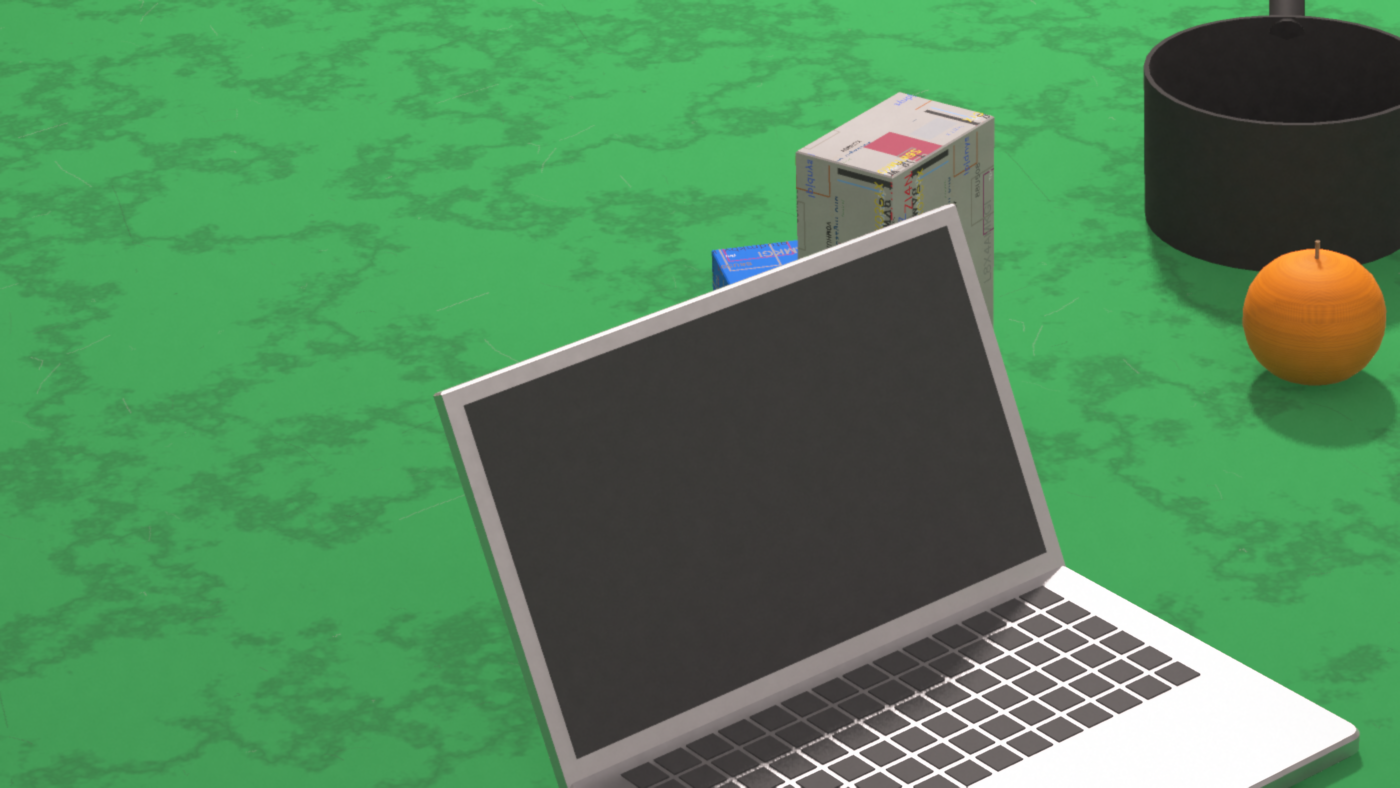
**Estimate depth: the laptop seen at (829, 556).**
Its depth is about 1.87 meters.

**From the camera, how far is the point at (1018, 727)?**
Maybe 1.81 meters.

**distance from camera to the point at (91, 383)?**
It's roughly 2.18 meters from the lens.

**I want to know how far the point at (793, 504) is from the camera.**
I'd say 1.86 meters.

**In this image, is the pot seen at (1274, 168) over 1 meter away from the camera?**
yes

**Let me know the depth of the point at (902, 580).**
The point at (902, 580) sits about 1.89 meters away.

